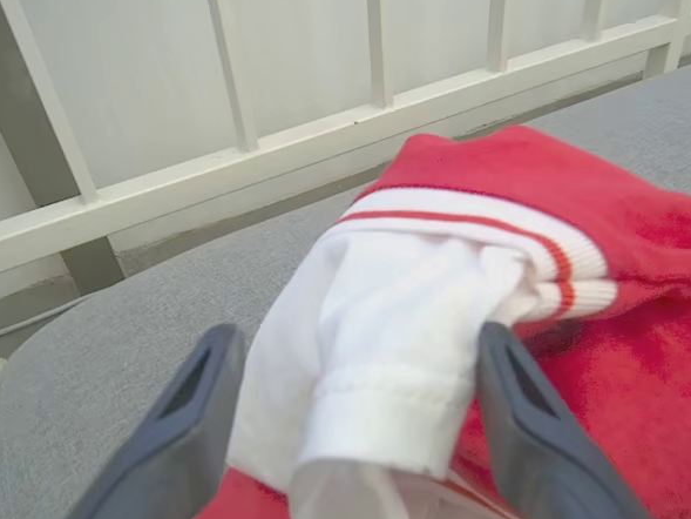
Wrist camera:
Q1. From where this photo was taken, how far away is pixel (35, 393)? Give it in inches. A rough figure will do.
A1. 11 inches

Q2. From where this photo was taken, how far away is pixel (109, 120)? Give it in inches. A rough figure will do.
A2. 30 inches

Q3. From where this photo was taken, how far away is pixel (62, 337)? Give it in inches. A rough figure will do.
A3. 12 inches

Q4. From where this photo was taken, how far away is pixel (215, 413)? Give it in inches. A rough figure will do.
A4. 3 inches

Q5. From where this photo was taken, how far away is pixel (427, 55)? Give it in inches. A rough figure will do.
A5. 34 inches

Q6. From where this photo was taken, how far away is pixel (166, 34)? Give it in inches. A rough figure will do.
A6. 30 inches

